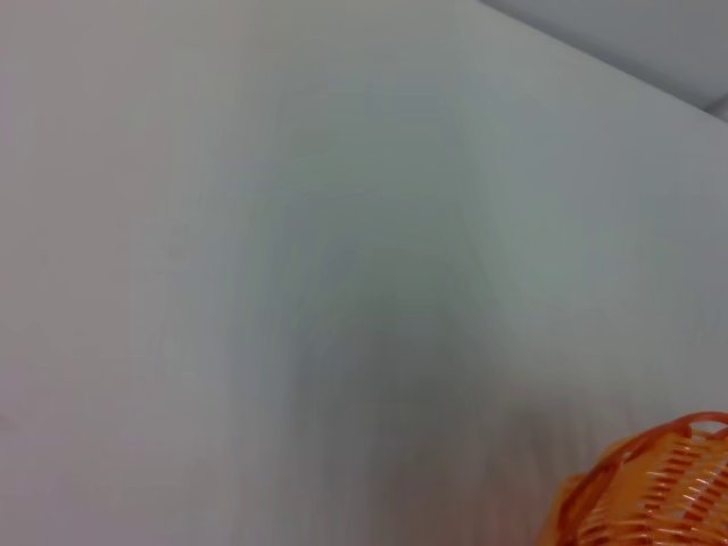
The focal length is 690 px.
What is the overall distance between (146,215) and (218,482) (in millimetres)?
80

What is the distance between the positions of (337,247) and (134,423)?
0.307 feet

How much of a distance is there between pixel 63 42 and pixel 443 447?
0.18 m

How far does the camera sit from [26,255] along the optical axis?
18.3 cm

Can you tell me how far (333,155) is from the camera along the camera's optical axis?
259mm

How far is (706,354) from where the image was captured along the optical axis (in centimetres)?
35.6

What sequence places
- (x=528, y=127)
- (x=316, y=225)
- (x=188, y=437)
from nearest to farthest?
(x=188, y=437) → (x=316, y=225) → (x=528, y=127)

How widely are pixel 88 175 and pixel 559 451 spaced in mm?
196

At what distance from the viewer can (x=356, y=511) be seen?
21.1 cm

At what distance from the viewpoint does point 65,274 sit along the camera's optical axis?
0.19 m

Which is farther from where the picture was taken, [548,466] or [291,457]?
[548,466]

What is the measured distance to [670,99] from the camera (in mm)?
439

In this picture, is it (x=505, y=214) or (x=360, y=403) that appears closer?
(x=360, y=403)

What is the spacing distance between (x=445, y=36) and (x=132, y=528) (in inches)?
9.97

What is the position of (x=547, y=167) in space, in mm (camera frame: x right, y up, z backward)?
(93, 53, -337)

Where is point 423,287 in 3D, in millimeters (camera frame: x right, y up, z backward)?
(25, -4, -261)

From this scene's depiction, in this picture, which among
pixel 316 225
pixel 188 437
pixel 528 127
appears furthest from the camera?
pixel 528 127

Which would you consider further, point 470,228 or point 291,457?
point 470,228

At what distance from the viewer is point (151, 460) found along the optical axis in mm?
182

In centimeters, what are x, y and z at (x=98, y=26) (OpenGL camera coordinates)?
(-8.2, 7.9, -22.2)

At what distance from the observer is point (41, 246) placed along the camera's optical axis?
0.610 ft

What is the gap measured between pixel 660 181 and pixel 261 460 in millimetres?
298

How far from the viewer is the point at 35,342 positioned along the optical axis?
0.18 m
